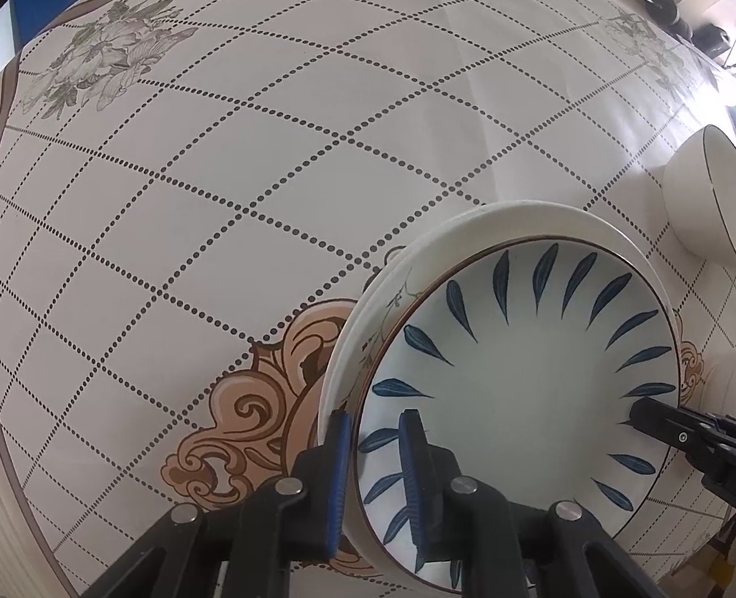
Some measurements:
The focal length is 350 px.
(1) How do point (595, 316) and point (411, 185) compare, which is closer to the camera? Tell me briefly.
Solution: Point (595, 316), I think.
(2) How do point (481, 167) and the blue-leaf plate at (514, 397) compare, which is closer to the camera? Tell me briefly.
Solution: The blue-leaf plate at (514, 397), I think.
(3) How do point (238, 482) and point (488, 298) compare, which is closer to the camera? Tell me briefly.
Solution: Point (488, 298), I think.
(4) How far off is point (352, 276) from whoever took this picture (cm)? Tell me briefly.
Solution: It's roughly 16.9 cm from the lens.
(5) What's the length of the vector from point (238, 482) to the blue-leaf plate at (514, 397) (cm)? Tell me briefly.
Solution: I'd say 15.2 cm.
(6) Point (126, 448) is how far from the camera (cm)? Tell me briefly.
Solution: I'd estimate 15.6 cm.
(7) Based on this photo, what's the distance between point (481, 167) and point (411, 185) (cm)? Tell me briefly.
Solution: approx 4.3 cm
(8) Can you estimate how far point (488, 298) is from point (126, 448) (cm)? Tell me briefly.
Solution: It's about 21.6 cm.
